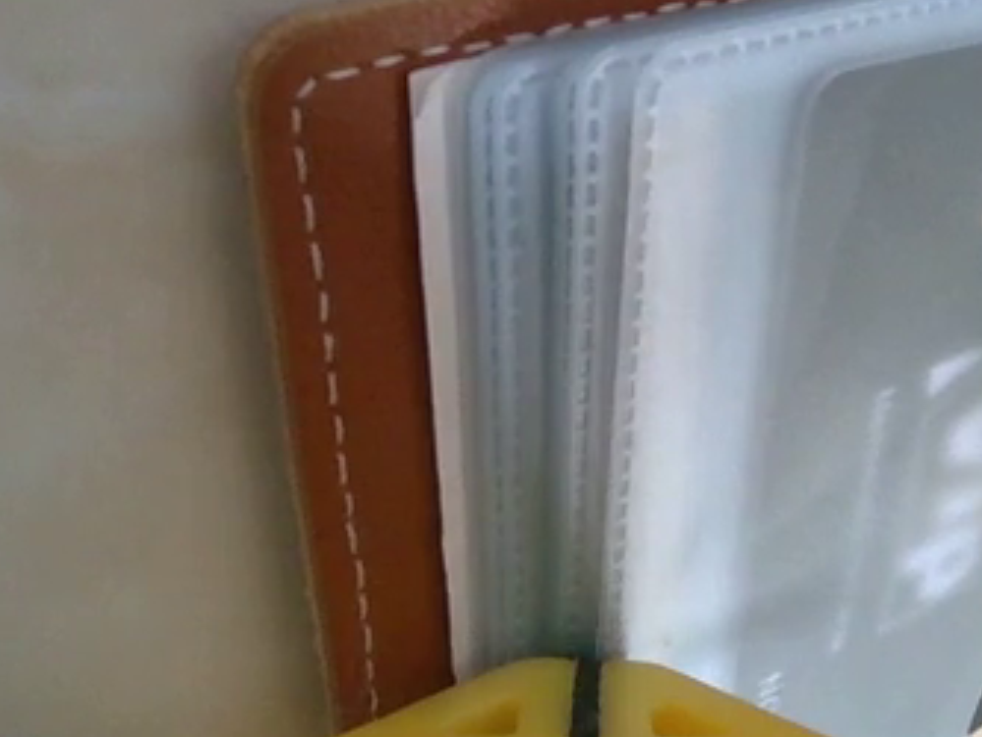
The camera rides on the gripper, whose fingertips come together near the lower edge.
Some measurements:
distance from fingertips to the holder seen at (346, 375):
0.039 metres.
